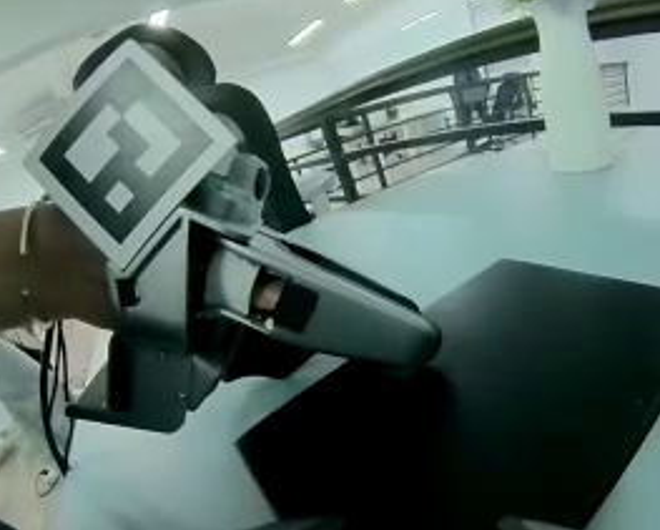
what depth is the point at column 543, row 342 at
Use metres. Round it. 0.14 m.
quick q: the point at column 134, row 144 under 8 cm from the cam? No.
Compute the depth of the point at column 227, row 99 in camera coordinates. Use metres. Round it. 0.56 m.
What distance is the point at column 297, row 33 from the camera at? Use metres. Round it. 4.58 m.
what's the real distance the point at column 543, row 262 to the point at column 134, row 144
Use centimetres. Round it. 27 cm.
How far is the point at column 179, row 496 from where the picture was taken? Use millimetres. 183 mm.
